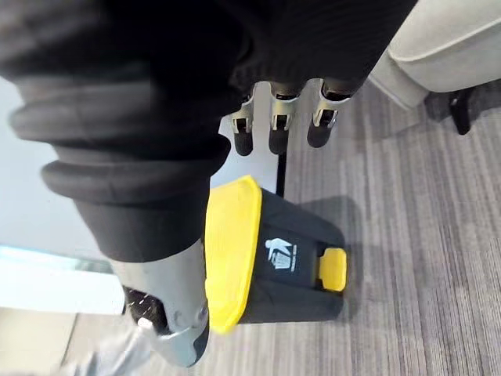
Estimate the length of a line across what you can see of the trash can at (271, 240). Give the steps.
Actual span ≈ 28.8 cm
Endpoints: (266, 191), (281, 321)
Span in pixels = √((281 − 266)² + (321 − 191)²) = 131 px
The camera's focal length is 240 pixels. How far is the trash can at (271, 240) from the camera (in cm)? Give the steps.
Depth = focal length × actual span ÷ span in pixels = 240 × 28.8 ÷ 131 = 52.8 cm
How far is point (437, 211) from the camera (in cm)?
55.0
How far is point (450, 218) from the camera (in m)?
0.53
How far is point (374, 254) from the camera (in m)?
0.63
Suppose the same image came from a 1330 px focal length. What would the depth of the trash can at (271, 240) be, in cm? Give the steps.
Depth = focal length × actual span ÷ span in pixels = 1330 × 28.8 ÷ 131 = 292.4 cm
